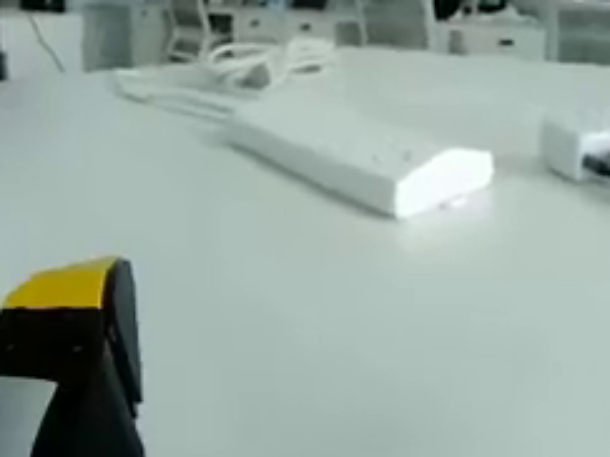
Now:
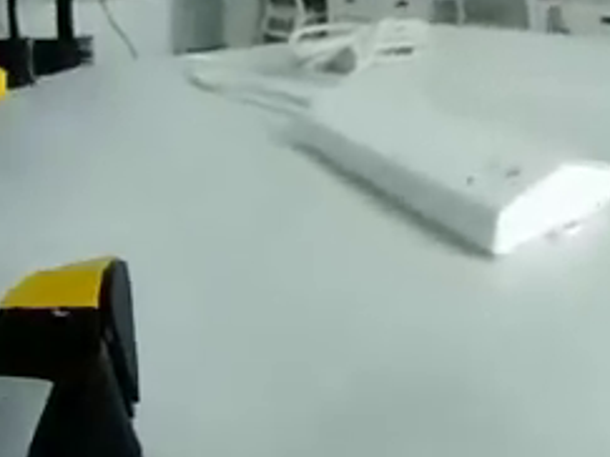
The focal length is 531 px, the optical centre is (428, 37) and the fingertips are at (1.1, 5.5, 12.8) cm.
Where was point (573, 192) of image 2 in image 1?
[458, 170]
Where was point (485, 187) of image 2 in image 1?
[387, 165]
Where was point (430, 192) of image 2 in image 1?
[345, 173]
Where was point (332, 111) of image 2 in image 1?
[258, 116]
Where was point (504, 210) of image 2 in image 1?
[401, 181]
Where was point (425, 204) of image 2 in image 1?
[341, 184]
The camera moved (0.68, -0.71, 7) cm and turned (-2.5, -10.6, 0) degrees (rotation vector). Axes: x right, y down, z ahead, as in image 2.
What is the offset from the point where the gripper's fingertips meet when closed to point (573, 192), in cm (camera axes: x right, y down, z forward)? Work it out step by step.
Match in image 1: (458, 170)
Lens distortion: too large to triangulate
Depth by eye ≈ 25.4 cm
Right of the camera ≈ 7.4 cm
Down from the camera ≈ 7.9 cm
From the fingertips = (right, down, depth) − fingertips = (7.4, 7.9, 25.4) − (1.1, 5.5, 12.8) = (6.3, 2.4, 12.6) cm
Between the fingers? no
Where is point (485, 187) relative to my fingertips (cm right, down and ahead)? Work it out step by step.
Match in image 1: (387, 165)
Lens distortion: small
Corrected for the turn = (387, 165) rotated by (2.5, 10.6, 0) degrees = (485, 141)
Disparity in y = 141 − 187 = -46 px
Pixels from centre = 141 − 37 = 104 px
Depth = (focal length × move down − pixels from centre × move ahead) ÷ disparity = (531 × (-0.71) − 104 × 7) ÷ (-46) = (-377.01 − 728) ÷ (-46) = -1105.01 ÷ (-46) = 24.0 cm
Right of the camera ≈ 2.7 cm
Down from the camera ≈ 7.0 cm
From the fingertips = (right, down, depth) − fingertips = (2.7, 7.0, 24.0) − (1.1, 5.5, 12.8) = (1.6, 1.5, 11.2) cm
Between the fingers? no
